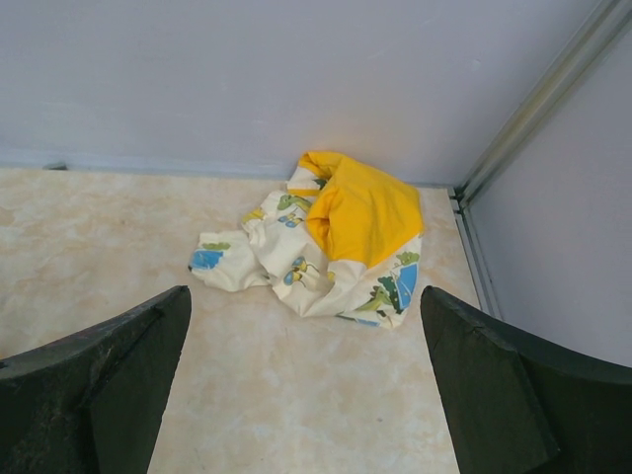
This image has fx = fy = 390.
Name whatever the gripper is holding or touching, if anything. Nothing
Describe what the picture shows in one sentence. A crumpled yellow and cream cloth with a colorful print lies on a beige surface near a pale wall, with two dark gripper fingers in the foreground.
camera to the point at <172, 129> distance pls
Give it in cm. Approx. 53.6 cm
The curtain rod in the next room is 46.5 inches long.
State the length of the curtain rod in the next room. The curtain rod is 46.5 inches long.
